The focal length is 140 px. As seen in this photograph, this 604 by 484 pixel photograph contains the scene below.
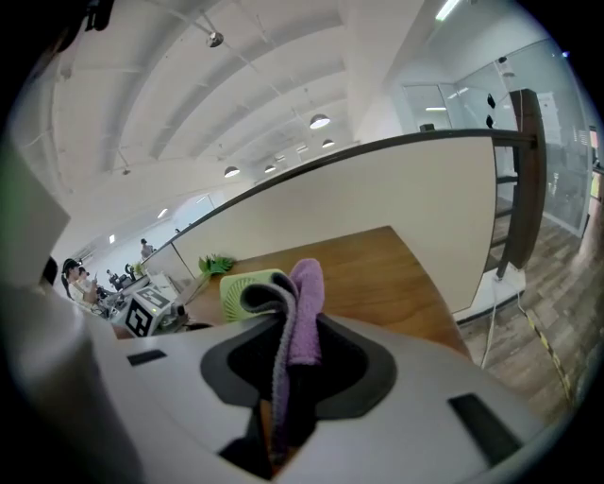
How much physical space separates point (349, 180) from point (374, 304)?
0.370m

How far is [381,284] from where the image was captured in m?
0.263

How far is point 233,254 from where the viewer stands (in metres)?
0.689

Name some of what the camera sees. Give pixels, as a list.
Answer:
- fan (248, 283)

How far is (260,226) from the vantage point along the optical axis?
0.577 m

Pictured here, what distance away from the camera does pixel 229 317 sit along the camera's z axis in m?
0.198

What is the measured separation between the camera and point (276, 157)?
565.0 centimetres

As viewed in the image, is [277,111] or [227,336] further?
[277,111]

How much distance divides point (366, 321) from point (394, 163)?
1.474ft

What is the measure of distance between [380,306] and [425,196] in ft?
1.361

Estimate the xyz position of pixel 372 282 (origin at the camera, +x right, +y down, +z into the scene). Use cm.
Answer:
(14.3, 8.2, 27.8)

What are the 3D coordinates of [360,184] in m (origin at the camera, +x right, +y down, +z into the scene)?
(0.180, -0.189, 0.424)

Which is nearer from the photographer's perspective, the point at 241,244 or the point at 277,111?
the point at 241,244

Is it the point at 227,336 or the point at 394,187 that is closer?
the point at 227,336

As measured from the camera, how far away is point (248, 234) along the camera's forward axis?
611 mm

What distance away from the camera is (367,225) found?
47.7 cm

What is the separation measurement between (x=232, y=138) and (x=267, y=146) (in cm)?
149.7

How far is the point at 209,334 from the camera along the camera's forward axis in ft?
0.206
